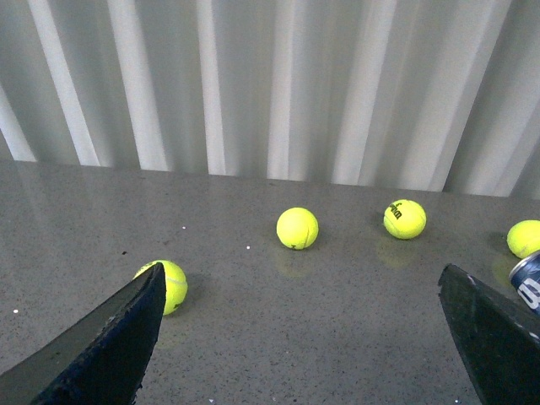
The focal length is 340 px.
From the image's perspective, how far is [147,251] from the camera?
525 mm

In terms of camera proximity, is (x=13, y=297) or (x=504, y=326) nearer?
(x=504, y=326)

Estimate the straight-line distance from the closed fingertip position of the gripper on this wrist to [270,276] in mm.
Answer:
401

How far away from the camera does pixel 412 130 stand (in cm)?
69.1

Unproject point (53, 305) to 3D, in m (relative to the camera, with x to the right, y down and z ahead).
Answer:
(-0.275, 0.125, 0.425)

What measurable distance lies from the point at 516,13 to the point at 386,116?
0.263m

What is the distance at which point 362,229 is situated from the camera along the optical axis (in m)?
0.615

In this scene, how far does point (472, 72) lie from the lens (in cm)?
61.1

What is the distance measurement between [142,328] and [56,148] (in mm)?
850

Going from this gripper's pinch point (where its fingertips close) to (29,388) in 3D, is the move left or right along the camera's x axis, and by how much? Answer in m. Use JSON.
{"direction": "left", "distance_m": 0.050}

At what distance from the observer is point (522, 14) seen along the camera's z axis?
0.574 meters

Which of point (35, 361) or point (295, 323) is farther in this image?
point (295, 323)

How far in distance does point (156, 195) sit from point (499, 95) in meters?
0.699

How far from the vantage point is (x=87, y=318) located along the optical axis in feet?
0.245

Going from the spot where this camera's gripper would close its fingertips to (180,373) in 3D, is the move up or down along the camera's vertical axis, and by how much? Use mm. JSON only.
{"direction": "down", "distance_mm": 157}

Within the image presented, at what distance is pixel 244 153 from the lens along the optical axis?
0.740 m

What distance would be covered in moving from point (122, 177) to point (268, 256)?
0.402 meters

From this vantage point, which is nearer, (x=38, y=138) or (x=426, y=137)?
(x=426, y=137)

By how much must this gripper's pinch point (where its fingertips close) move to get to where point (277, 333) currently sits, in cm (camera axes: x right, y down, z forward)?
(0.0, 13.2, 30.7)

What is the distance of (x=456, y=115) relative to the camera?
0.650m

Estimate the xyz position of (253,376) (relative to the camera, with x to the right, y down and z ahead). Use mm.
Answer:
(-17, 182, 360)

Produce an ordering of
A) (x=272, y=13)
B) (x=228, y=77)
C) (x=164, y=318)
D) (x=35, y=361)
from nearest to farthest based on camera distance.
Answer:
(x=35, y=361) < (x=164, y=318) < (x=272, y=13) < (x=228, y=77)

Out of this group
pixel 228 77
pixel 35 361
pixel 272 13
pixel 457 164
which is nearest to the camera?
pixel 35 361

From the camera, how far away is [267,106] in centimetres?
67.3

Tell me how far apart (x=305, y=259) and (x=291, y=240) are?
1.50 inches

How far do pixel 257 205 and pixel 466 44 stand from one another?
473 mm

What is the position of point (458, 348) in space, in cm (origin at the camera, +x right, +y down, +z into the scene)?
(5.2, 3.9, 9.2)
